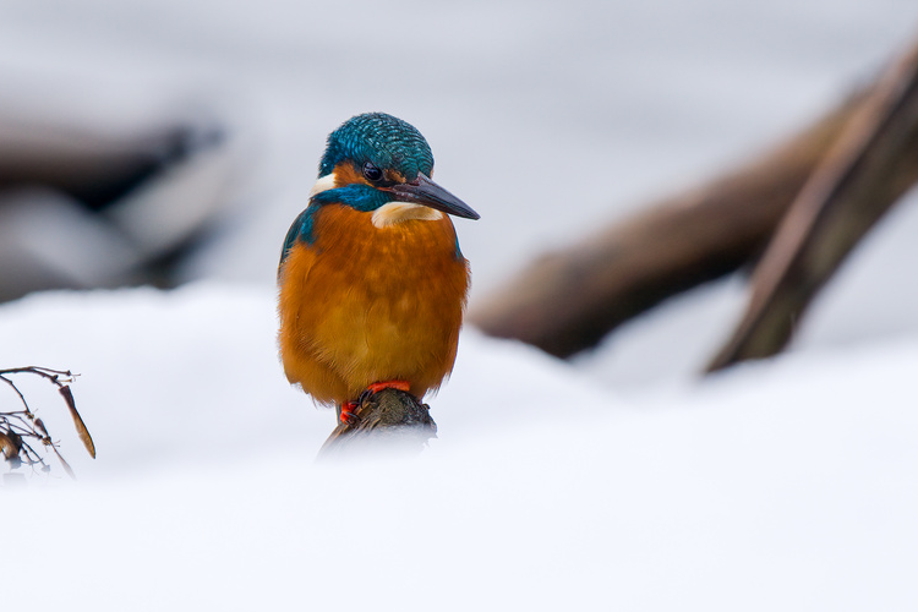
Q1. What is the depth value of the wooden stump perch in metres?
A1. 0.678 m

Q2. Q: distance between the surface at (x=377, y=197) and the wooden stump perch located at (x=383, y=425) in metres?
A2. 0.094 m

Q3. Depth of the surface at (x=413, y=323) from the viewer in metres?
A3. 0.689 m

